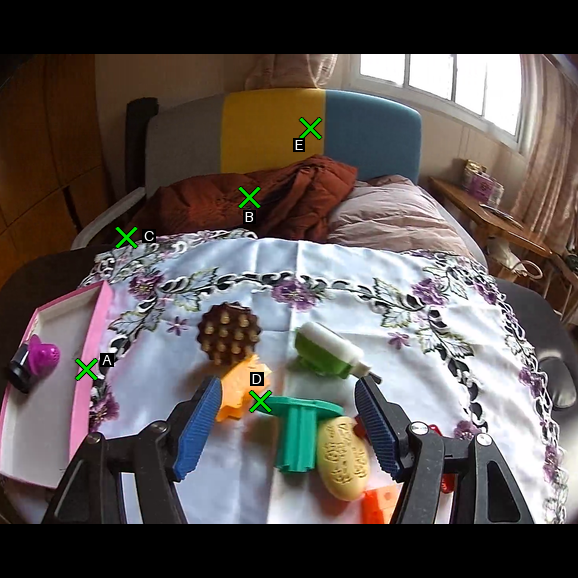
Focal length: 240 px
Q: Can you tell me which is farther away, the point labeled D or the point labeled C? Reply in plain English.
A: Checking the point labeled D against the point labeled C, the farther from the camera turns out to be the point labeled C.
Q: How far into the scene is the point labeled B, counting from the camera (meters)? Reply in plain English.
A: The point labeled B lies at roughly 0.612 meters from the camera.
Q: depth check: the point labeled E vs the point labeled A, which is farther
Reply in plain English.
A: Looking at the point labeled E and the point labeled A, the one further back is the point labeled E.
